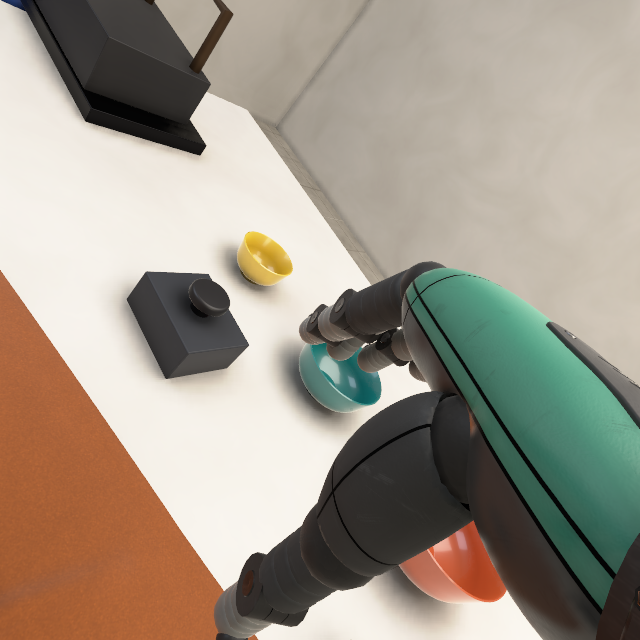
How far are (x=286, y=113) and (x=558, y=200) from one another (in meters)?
2.113

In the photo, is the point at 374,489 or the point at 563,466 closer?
the point at 563,466

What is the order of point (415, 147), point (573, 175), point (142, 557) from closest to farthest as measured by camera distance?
point (142, 557) < point (573, 175) < point (415, 147)

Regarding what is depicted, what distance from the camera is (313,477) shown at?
1.837 ft

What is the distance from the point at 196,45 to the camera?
282.0 centimetres

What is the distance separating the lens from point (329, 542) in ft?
0.366

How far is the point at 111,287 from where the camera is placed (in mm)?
537

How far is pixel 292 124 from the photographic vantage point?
364.0 centimetres

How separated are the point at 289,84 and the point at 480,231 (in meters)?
1.773

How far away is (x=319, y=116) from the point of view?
3.494 m

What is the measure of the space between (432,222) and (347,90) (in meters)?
1.167

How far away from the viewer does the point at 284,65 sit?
3285mm

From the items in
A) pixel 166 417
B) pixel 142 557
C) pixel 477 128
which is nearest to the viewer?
pixel 142 557

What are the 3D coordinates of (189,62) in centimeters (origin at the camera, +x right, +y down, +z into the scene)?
(-22.5, -44.4, 81.9)

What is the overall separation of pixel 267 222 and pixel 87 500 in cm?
62.1

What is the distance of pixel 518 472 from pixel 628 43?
3115 millimetres

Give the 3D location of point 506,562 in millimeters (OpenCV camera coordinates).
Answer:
(30, 39, 77)

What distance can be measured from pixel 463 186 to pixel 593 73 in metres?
0.842

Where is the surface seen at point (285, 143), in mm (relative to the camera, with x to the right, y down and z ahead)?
(-266, -1360, 3659)

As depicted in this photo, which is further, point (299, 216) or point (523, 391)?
point (299, 216)

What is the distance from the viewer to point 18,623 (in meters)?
0.301

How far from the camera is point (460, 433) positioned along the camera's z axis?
0.304 ft

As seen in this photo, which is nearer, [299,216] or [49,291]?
[49,291]
